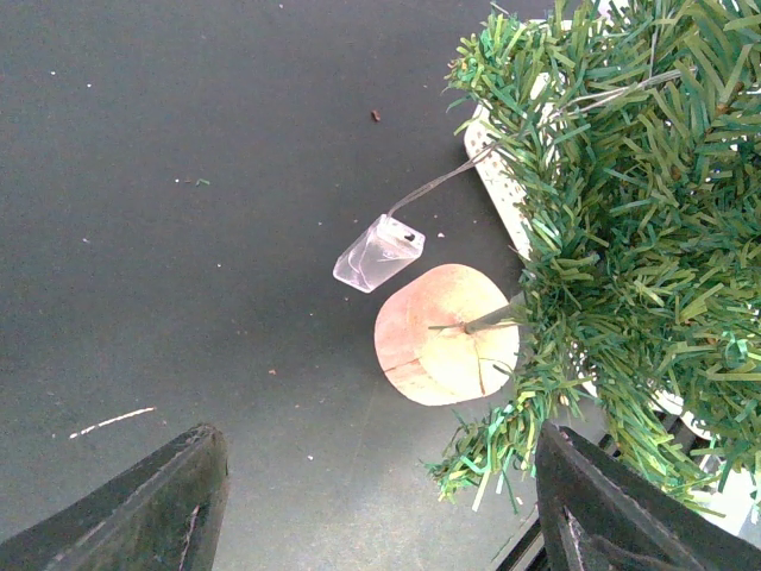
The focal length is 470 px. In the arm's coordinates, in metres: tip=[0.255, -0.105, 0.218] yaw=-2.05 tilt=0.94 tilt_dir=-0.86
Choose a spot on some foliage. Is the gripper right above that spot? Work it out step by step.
Foliage: at (633, 154)
Going straight down, the gripper lands at: (223, 472)
Gap right in the picture ≈ 0.107 m
Gap up in the picture ≈ 0.113 m
Picture right, in the arm's axes = (cos(yaw), sin(yaw)) = (cos(-2.05), sin(-2.05)) = (-0.461, -0.887)
Picture up, in the arm's axes = (-sin(yaw), cos(yaw)) = (0.887, -0.461)
Move = gap right × picture right + gap up × picture up = 0.107 × (-0.461, -0.887) + 0.113 × (0.887, -0.461) = (0.051, -0.147) m
New position = tip + move = (0.255, -0.105) + (0.051, -0.147) = (0.306, -0.252) m
Length of the move = √(0.051² + (-0.147)²) = 0.156 m
Lined up (within 0.02 m)? 0.156 ≥ 0.02, so no
